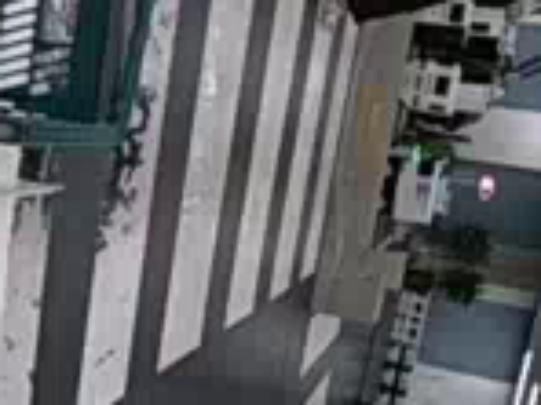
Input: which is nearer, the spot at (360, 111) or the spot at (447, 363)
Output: The spot at (360, 111)
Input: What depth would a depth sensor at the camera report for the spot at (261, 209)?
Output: 4.55 m
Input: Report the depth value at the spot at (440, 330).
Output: 14.98 m
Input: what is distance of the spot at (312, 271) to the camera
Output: 6.50 m
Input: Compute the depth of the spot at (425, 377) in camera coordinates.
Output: 14.99 m
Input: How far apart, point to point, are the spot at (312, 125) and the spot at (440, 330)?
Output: 10.39 m
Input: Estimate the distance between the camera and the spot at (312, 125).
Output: 5.40 m
